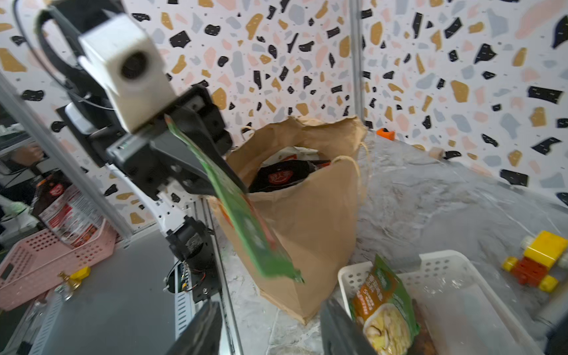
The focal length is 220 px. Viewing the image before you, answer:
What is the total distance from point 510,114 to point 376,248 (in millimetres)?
424

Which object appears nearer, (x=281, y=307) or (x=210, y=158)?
(x=210, y=158)

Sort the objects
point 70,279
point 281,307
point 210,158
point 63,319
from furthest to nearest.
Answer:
point 70,279
point 63,319
point 281,307
point 210,158

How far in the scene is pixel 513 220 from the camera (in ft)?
1.640

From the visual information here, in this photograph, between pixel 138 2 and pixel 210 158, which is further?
pixel 138 2

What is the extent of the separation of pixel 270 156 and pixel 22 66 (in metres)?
0.650

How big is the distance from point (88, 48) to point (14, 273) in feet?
3.379

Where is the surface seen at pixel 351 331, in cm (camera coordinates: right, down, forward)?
(2.2, 4.7, 7.2)

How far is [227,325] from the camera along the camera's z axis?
1.493ft

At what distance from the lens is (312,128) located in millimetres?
454

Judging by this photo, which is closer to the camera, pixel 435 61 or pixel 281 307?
pixel 281 307

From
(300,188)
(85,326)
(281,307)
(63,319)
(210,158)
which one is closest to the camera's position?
(210,158)

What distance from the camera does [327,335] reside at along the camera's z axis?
8.8cm

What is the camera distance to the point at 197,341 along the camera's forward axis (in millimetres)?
66

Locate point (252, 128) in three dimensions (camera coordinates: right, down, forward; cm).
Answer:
(-11.9, -16.8, 82.4)

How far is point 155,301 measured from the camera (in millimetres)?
533

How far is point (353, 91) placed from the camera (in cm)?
92.4

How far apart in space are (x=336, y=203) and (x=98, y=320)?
655mm

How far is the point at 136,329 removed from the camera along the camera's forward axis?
0.488 m

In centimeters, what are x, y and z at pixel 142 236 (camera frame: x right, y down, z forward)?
(-50.1, 19.5, 74.9)

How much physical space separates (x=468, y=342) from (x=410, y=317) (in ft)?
0.316

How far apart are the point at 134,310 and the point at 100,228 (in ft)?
1.049

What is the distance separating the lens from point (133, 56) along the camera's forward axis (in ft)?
0.452
